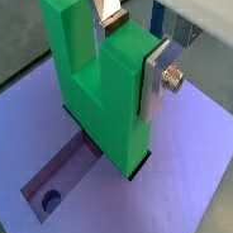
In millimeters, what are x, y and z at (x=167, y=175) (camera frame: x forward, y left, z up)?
(190, -50, -43)

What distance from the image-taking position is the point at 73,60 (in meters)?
0.176

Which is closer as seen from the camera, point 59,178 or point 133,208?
point 133,208

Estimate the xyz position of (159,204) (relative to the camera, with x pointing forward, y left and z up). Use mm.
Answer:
(175, -38, -59)

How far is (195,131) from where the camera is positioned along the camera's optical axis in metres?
0.217

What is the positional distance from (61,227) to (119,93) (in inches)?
3.91

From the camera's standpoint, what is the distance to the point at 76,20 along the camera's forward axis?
162mm

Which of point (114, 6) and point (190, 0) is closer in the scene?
point (190, 0)

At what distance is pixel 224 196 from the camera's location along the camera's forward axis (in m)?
0.236

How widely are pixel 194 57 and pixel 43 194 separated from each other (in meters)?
0.310

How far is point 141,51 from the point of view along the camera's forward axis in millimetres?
124

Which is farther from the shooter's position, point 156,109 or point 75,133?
point 75,133

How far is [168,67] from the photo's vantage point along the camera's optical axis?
11.1cm

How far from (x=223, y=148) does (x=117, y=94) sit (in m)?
0.138

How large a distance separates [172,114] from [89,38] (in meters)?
0.113

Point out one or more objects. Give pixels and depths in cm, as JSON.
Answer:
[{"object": "board", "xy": [189, 171], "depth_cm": 19.2}]

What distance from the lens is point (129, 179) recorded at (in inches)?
7.43

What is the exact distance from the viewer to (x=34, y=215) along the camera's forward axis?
0.547ft
